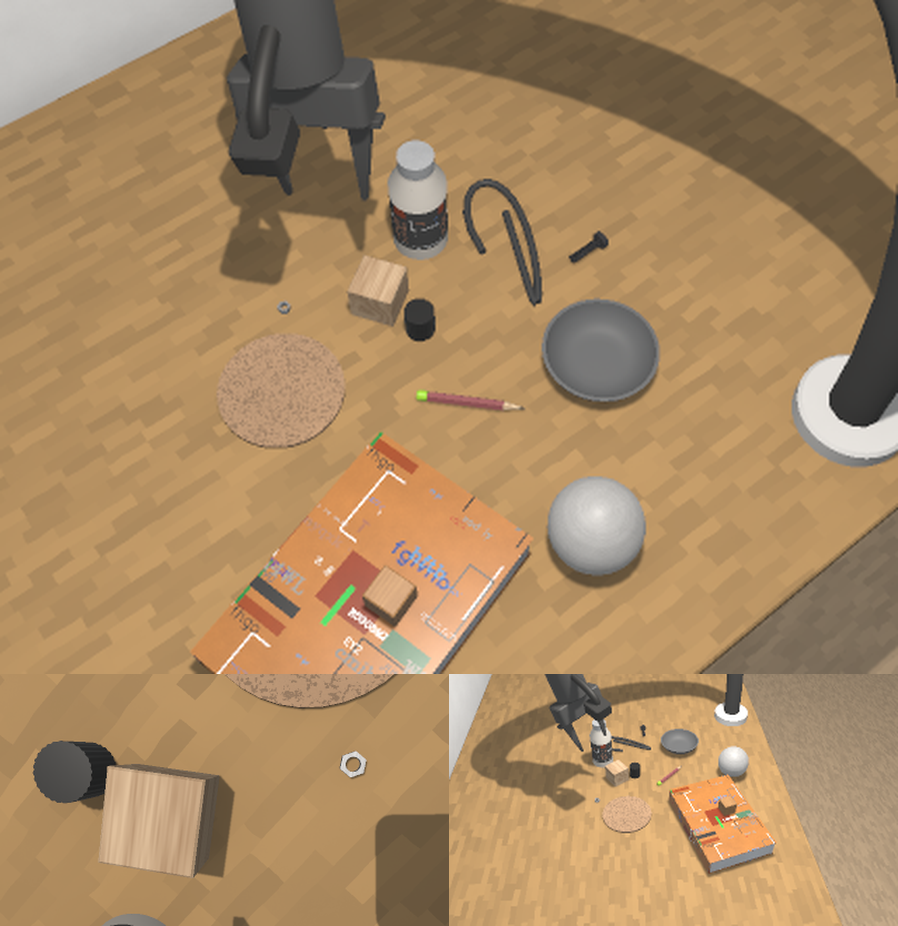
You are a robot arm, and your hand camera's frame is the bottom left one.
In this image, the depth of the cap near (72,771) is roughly 19.6 centimeters.
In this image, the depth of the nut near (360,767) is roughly 20.3 centimeters.
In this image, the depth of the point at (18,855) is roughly 23.4 centimeters.
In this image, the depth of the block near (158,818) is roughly 18.3 centimeters.
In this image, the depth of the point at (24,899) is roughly 23.6 centimeters.
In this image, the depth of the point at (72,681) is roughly 22.2 centimeters.
